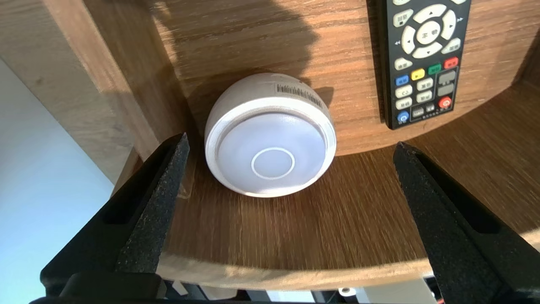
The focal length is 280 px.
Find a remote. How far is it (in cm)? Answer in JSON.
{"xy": [424, 59], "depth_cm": 17.3}
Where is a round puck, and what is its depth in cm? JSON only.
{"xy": [270, 139], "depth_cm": 15.3}
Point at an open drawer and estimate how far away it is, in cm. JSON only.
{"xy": [253, 37], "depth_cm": 17.4}
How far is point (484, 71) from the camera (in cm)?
20.1
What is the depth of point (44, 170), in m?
0.670
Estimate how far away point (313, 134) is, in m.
0.153
